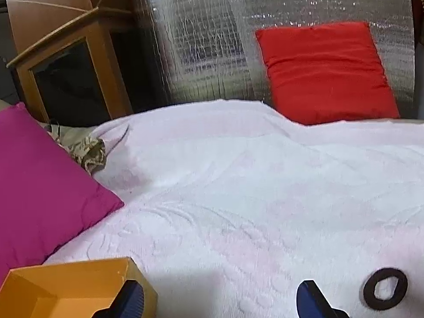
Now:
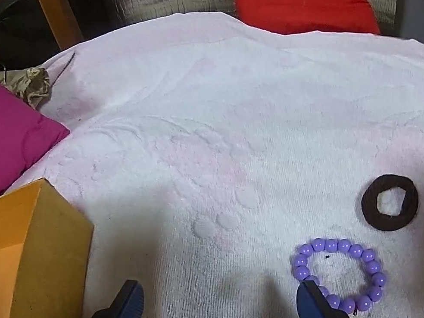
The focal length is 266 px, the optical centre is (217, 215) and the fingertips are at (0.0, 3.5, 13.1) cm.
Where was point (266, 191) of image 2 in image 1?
[293, 279]
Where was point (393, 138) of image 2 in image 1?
[394, 235]
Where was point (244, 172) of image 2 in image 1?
[278, 264]
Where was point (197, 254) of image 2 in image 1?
out of view
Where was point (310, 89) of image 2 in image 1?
[332, 189]
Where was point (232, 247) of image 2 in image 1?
out of view
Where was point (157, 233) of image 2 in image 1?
[210, 306]
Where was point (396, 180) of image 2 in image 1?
[392, 271]
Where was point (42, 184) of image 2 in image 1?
[128, 262]
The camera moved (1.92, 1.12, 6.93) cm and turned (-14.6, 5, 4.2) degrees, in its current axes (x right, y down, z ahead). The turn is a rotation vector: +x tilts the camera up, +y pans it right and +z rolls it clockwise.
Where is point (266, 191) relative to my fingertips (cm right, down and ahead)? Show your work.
Same point in image 1: (293, 279)
Lens distortion: too large to triangulate
Depth ≈ 19.1 cm
Right of the camera = (x - centre x) * depth / focal length = (266 - 217) * 19.1 / 266 = 3.5 cm
Down from the camera = (y - centre y) * depth / focal length = (191 - 215) * 19.1 / 266 = -1.7 cm
Offset = (right, down, depth) - fingertips = (3.5, -1.7, 19.1) - (0.0, 3.5, 13.1) = (3.5, -5.2, 6.0) cm
Between the fingers? no
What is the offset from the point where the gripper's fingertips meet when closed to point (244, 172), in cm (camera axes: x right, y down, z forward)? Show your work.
Same point in image 1: (278, 264)
Lens distortion: too large to triangulate
Depth ≈ 20.3 cm
Right of the camera = (x - centre x) * depth / focal length = (244 - 217) * 20.3 / 266 = 2.1 cm
Down from the camera = (y - centre y) * depth / focal length = (172 - 215) * 20.3 / 266 = -3.3 cm
Offset = (right, down, depth) - fingertips = (2.1, -3.3, 20.3) - (0.0, 3.5, 13.1) = (2.1, -6.8, 7.2) cm
Between the fingers? no
